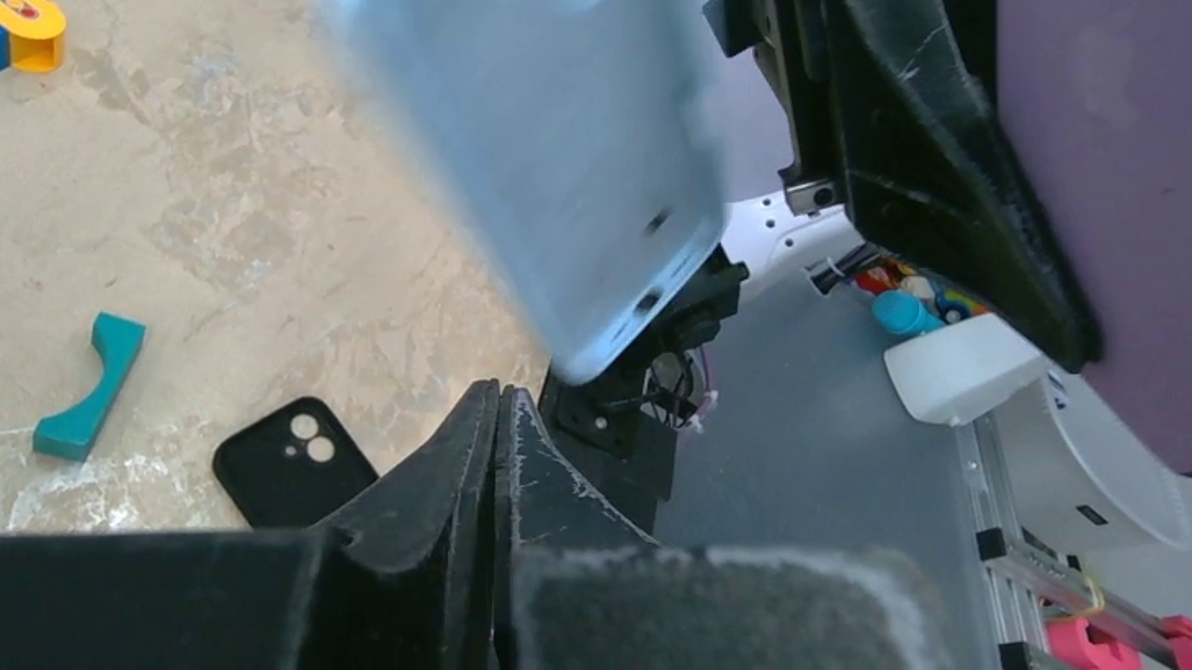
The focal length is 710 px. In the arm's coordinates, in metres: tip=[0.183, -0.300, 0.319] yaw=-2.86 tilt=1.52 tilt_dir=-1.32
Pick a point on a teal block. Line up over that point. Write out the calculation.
Teal block: pixel (66, 432)
Spot straight below the gripper: (244, 653)
Gap right in the picture ≈ -0.113 m
Gap up in the picture ≈ 0.086 m
Picture right, in the arm's axes = (cos(yaw), sin(yaw)) = (cos(-2.86), sin(-2.86)) = (-0.961, -0.278)
Picture up, in the arm's axes = (-sin(yaw), cos(yaw)) = (0.278, -0.961)
Move = gap right × picture right + gap up × picture up = -0.113 × (-0.961, -0.278) + 0.086 × (0.278, -0.961) = (0.133, -0.051) m
Goal = tip + move = (0.183, -0.300) + (0.133, -0.051) = (0.316, -0.351) m
Length of the move = √(0.133² + (-0.051)²) = 0.142 m
Lined up already (within 0.02 m)? 0.142 ≥ 0.02, so no
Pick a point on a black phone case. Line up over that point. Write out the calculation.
Black phone case: pixel (288, 489)
Spot straight below the gripper: (244, 653)
Gap right in the picture ≈ 0.003 m
Gap up in the picture ≈ 0.087 m
Picture right, in the arm's axes = (cos(yaw), sin(yaw)) = (cos(-2.86), sin(-2.86)) = (-0.961, -0.278)
Picture up, in the arm's axes = (-sin(yaw), cos(yaw)) = (0.278, -0.961)
Move = gap right × picture right + gap up × picture up = 0.003 × (-0.961, -0.278) + 0.087 × (0.278, -0.961) = (0.021, -0.084) m
Goal = tip + move = (0.183, -0.300) + (0.021, -0.084) = (0.204, -0.384) m
Length of the move = √(0.021² + (-0.084)²) = 0.087 m
Lined up already (within 0.02 m)? 0.087 ≥ 0.02, so no
